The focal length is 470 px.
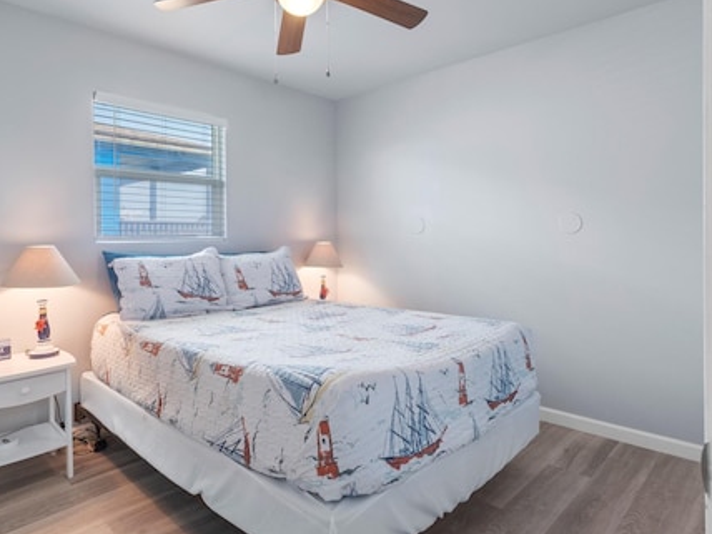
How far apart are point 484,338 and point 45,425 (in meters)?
2.47

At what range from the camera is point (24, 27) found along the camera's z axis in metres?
2.47

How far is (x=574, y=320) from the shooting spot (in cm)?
314

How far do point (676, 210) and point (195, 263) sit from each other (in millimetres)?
2887

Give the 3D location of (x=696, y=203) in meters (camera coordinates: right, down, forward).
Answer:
(1.87, -0.36, 2.69)

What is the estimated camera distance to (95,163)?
113 inches

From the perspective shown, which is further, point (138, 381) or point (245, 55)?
point (245, 55)

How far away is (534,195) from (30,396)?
321cm

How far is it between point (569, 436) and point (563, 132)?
6.35 feet

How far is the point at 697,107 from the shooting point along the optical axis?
2644mm

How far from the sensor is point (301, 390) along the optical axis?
1.62 m

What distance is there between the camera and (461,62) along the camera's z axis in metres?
3.49

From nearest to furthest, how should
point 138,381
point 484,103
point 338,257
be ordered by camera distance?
point 138,381 → point 484,103 → point 338,257

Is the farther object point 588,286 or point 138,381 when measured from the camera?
point 588,286

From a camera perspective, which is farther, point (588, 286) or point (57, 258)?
point (588, 286)

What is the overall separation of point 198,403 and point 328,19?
2278 millimetres

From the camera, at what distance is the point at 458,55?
338 centimetres

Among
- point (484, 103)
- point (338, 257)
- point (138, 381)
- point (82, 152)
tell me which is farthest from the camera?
point (338, 257)

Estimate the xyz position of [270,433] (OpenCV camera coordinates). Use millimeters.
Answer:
(-308, 585, 1669)

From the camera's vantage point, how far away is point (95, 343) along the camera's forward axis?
272 centimetres

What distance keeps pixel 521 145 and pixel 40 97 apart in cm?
307

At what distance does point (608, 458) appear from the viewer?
277 centimetres

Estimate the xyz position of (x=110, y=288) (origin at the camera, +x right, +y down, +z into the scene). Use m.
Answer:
(-1.59, 0.14, 2.92)
